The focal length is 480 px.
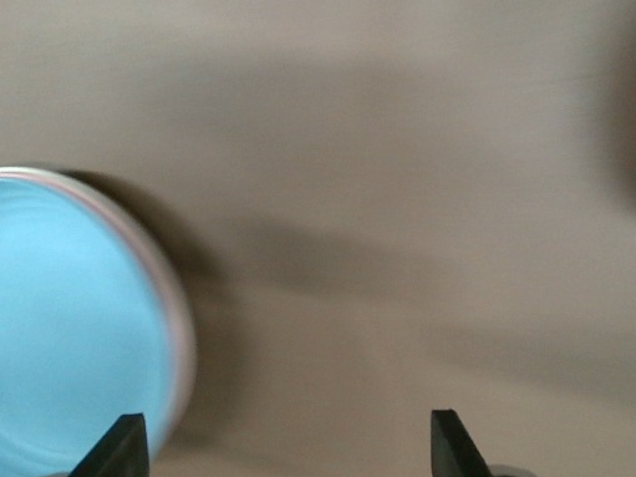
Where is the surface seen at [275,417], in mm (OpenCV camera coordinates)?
(-27, 114, 306)

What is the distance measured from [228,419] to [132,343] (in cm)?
8.0

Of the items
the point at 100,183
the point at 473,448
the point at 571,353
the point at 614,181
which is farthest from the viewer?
the point at 100,183

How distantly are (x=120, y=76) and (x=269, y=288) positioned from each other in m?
0.148

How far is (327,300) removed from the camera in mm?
277

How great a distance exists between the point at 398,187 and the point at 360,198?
0.070 feet

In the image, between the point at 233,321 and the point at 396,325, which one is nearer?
the point at 396,325

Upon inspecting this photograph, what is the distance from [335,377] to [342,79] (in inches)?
6.70

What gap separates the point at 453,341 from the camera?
10.41 inches

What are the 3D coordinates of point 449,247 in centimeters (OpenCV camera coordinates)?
(6.9, 0.5, 25.2)

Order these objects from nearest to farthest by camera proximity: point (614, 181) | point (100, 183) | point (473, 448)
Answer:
point (473, 448) < point (614, 181) < point (100, 183)

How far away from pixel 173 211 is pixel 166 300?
0.053m

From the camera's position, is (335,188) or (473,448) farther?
(335,188)

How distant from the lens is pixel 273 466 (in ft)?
1.039

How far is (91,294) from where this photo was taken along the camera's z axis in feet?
0.974

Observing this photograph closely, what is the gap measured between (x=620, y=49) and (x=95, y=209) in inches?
10.62

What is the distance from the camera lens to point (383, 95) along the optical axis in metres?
0.241

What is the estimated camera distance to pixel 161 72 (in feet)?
0.877

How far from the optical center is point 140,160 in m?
0.283

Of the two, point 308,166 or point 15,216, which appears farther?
point 15,216

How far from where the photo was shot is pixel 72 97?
28.5 cm

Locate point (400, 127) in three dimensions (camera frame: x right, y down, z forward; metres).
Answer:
(0.041, -0.056, 0.243)

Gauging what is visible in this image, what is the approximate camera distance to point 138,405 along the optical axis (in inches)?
12.00
